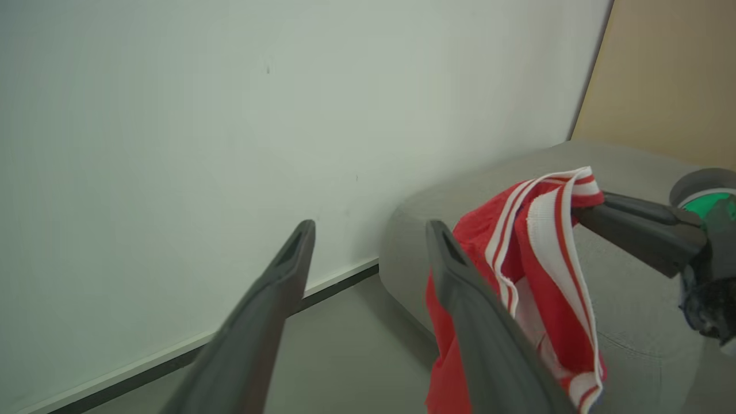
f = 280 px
From the camera, how far is the spot at (490, 61)? (Unit: m) No need to be exact. Digits only. Answer: 0.81
Between the spot at (663, 349) and the spot at (179, 345), which is at greater depth? Answer: spot at (179, 345)
Estimate the camera's range to the spot at (656, 82). (Unit: m) No need to be exact. Digits only. Answer: 0.90
Depth estimate for the spot at (135, 315), please. (Unit: m) No need to be exact. Digits only. Answer: 0.51
Guess how far the spot at (149, 64) is from the lens. (Unit: m) No need to be exact. Digits only. Answer: 0.38
Between the spot at (149, 64) and the spot at (656, 82), what's the distance? (Unit: m) No need to be exact. Digits only. Answer: 1.43
What is the depth value of the spot at (106, 251)? (Unit: m) No need to be exact. Digits only. Answer: 0.44
